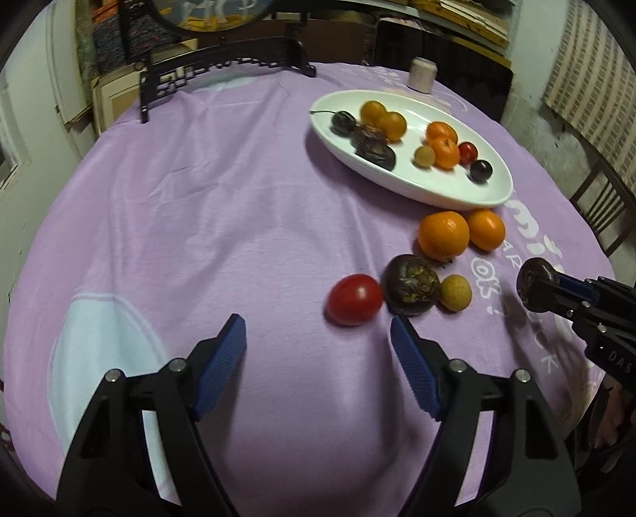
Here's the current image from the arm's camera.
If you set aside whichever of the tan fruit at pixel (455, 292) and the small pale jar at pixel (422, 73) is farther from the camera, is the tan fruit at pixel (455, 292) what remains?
yes
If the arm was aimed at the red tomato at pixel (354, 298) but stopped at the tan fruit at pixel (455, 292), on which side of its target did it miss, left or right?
right
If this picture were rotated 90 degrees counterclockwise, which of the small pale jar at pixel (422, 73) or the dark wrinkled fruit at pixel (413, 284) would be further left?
the small pale jar
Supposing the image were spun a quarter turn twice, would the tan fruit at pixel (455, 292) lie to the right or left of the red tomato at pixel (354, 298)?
left
